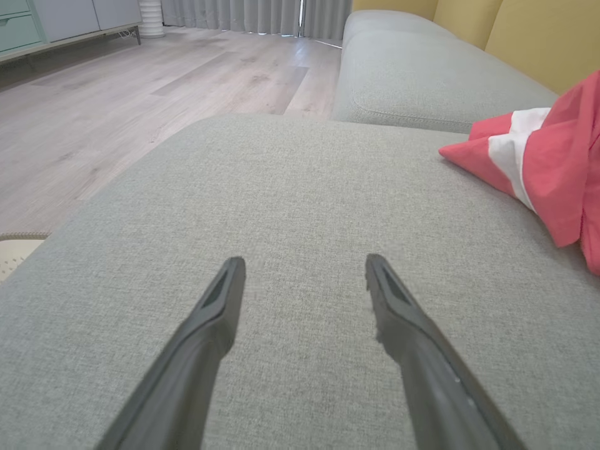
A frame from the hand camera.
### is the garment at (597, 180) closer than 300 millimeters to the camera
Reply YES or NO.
YES

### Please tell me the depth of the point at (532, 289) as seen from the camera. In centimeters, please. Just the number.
19.8

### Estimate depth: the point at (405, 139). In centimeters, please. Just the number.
39.1

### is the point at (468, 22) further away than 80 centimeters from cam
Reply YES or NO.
YES

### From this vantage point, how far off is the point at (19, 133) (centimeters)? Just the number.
119.3

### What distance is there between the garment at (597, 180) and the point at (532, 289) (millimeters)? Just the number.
94

